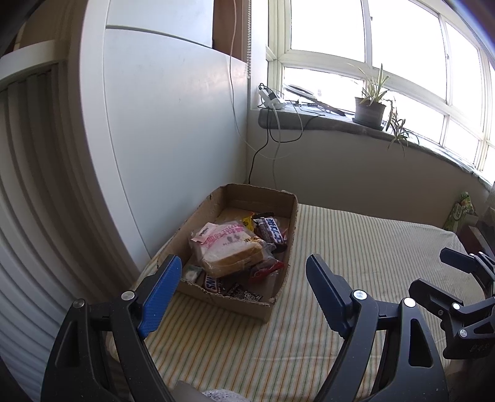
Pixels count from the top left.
- Which side edge of the image is the white cabinet @ (170, 123) close to, right or left?
A) left B) right
- A
- After a left-right flip of the picture, where would the bagged sliced bread @ (229, 250) sit relative to the potted plant @ (369, 106): left or right?
A) right B) left
- A
- Cutting away the image from the bottom up, is the potted plant @ (369, 106) gone before the dark blue candy bar @ (272, 231)?
A) yes B) no
- B
- In image coordinates where x increases rightward, what sign, negative or positive, does the horizontal displacement from the bagged sliced bread @ (229, 250) to the potted plant @ (369, 106) have?
A) positive B) negative
- A
